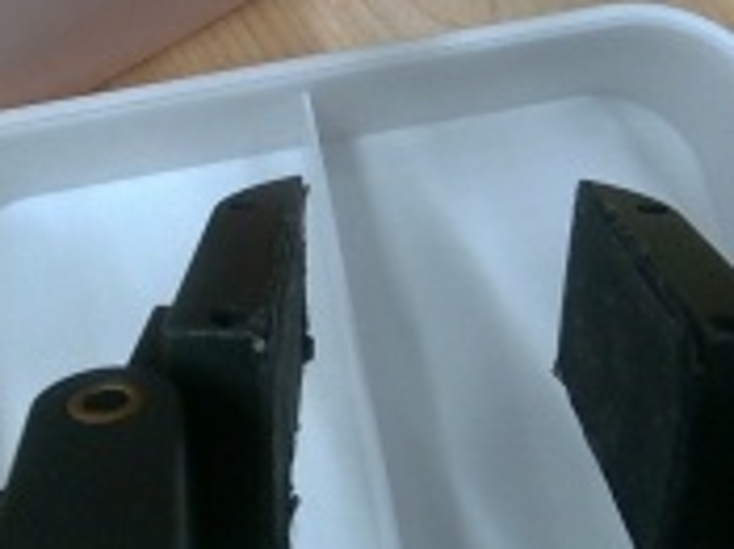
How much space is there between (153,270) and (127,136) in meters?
0.026

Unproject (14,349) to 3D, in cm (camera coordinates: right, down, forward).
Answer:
(-6.4, 1.4, 16.6)

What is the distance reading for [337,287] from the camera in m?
0.169

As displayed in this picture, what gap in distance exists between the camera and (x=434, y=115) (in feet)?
0.573

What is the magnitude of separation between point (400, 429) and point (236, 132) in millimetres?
62

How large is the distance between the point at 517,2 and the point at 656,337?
4.68 inches

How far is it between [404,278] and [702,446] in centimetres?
9.7

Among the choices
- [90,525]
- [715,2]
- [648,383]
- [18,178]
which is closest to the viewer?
[90,525]

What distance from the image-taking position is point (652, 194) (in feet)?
0.579

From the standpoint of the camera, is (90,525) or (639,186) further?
(639,186)

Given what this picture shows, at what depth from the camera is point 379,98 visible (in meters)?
0.164

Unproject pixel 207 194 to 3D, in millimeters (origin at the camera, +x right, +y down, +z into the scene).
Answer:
(-31, -15, 174)

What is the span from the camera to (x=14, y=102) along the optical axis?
16.4 centimetres

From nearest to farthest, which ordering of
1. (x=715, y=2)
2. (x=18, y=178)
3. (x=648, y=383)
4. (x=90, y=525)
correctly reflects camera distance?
(x=90, y=525)
(x=648, y=383)
(x=18, y=178)
(x=715, y=2)

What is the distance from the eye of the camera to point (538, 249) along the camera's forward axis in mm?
173

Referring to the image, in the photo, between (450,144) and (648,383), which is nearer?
(648,383)

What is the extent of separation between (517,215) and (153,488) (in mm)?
121

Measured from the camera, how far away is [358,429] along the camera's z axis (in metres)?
0.165

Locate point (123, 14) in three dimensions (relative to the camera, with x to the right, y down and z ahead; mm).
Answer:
(-44, -47, 160)

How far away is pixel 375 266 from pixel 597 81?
0.183 feet

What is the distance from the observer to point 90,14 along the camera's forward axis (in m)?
0.154

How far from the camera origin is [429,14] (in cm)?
18.3
